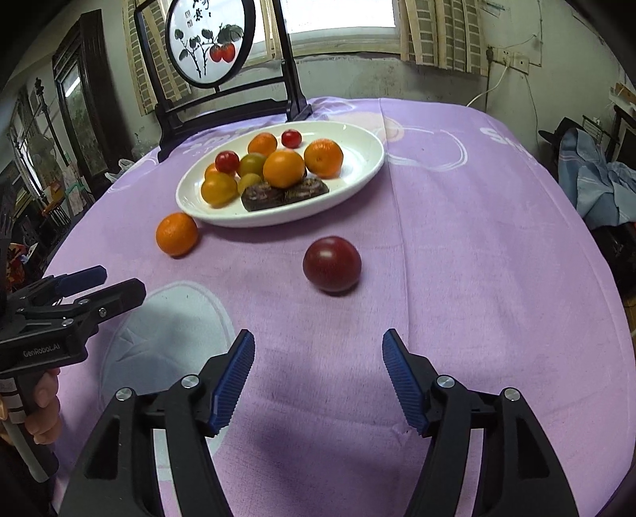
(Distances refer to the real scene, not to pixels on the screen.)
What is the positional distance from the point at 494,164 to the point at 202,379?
381mm

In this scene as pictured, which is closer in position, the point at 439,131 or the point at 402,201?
the point at 402,201

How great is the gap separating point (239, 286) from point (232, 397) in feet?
0.395

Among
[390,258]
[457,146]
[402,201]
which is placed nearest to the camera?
[390,258]

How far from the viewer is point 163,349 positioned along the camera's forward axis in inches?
6.33

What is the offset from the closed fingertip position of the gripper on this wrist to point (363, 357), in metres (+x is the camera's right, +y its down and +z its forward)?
(0.026, 0.017, 0.013)

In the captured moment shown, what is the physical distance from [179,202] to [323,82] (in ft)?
3.187

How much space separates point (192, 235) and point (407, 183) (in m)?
0.230

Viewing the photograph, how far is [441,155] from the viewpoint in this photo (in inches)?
10.69

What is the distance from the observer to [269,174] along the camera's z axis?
0.210 m

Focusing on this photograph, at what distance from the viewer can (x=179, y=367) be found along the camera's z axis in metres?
0.150

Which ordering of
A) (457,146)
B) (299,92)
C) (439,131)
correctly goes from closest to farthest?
1. (457,146)
2. (439,131)
3. (299,92)

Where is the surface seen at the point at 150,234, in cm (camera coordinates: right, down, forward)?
(-22.0, -4.8, 26.2)

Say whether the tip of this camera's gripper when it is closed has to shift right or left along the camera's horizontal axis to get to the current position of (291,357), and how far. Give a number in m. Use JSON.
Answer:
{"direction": "left", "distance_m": 0.019}

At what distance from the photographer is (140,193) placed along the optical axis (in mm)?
351

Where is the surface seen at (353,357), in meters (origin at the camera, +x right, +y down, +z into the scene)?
(0.021, 0.053, 0.144)

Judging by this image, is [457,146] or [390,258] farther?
[457,146]

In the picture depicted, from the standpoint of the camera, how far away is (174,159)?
0.417 meters

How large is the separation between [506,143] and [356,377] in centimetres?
44.0

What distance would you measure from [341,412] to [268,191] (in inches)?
7.48

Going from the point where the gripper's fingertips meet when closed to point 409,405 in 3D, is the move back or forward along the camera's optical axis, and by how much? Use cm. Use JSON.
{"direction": "back", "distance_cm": 5.3}

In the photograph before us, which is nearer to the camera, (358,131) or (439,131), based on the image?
(358,131)

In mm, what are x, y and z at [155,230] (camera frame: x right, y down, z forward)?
(-215, -53, 266)

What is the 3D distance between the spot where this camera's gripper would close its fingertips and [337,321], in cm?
3.4

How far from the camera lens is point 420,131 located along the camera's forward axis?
1.051 feet

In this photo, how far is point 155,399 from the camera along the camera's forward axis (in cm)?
6.6

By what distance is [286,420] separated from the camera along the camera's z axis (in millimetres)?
123
